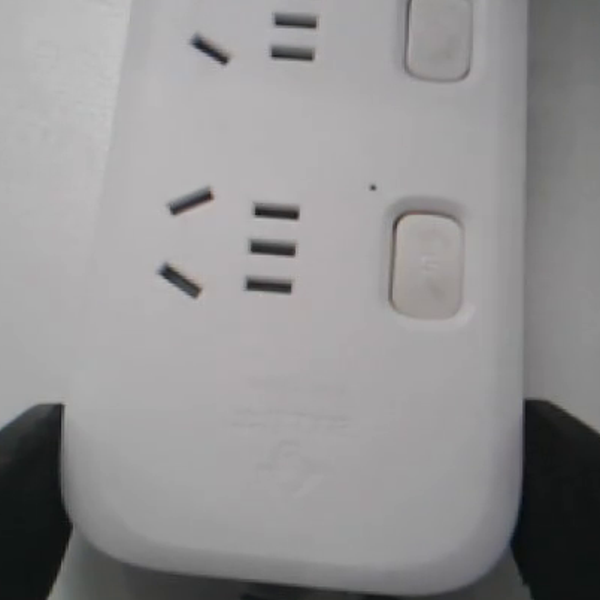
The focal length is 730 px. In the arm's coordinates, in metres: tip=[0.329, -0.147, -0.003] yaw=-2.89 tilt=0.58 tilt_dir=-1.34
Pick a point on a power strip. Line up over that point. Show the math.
Power strip: at (296, 400)
Spot straight below the gripper: (295, 485)
Gap right in the picture ≈ 0.000 m
Gap up in the picture ≈ 0.012 m
Picture right, in the arm's axes = (cos(yaw), sin(yaw)) = (cos(-2.89), sin(-2.89)) = (-0.969, -0.249)
Picture up, in the arm's axes = (-sin(yaw), cos(yaw)) = (0.249, -0.969)
Move = gap right × picture right + gap up × picture up = 0.000 × (-0.969, -0.249) + 0.012 × (0.249, -0.969) = (0.003, -0.012) m
Target = tip + move = (0.329, -0.147) + (0.003, -0.012) = (0.332, -0.159) m
Length of the move = √(0.003² + (-0.012)²) = 0.012 m
Already lined up (within 0.02 m)? 0.012 < 0.02, so yes
